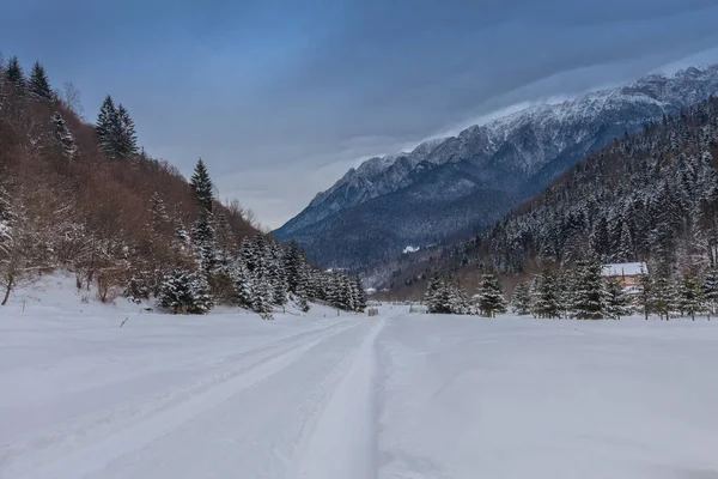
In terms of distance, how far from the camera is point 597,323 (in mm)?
33250

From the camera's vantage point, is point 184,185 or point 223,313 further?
point 184,185

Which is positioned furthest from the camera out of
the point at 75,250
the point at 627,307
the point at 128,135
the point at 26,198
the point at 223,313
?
the point at 128,135

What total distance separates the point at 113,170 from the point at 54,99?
29373mm

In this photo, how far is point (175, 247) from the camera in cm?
3631

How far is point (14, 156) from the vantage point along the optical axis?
3019 cm

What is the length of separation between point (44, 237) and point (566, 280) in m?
56.0

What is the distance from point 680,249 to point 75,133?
109 meters

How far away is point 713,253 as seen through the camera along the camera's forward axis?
79.0 meters

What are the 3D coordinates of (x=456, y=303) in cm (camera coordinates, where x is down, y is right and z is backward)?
(1061, 1616, -6688)

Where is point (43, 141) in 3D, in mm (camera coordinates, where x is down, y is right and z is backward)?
(-9955, -32187, -41188)

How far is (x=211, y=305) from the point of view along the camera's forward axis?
3612 centimetres

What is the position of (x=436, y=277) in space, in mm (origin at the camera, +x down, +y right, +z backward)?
(6452, 13211, -69062)

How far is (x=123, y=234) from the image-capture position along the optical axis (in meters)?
30.5

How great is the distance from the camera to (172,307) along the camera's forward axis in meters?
33.1

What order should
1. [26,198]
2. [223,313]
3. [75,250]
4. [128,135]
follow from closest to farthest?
[26,198] → [75,250] → [223,313] → [128,135]

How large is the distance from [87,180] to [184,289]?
13.9m

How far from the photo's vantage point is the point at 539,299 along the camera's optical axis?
171ft

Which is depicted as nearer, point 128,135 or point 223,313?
point 223,313

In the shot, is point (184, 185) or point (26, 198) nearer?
point (26, 198)

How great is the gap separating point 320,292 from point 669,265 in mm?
64465

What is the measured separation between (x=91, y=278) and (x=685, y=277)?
60267 mm

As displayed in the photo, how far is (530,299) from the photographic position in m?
72.7
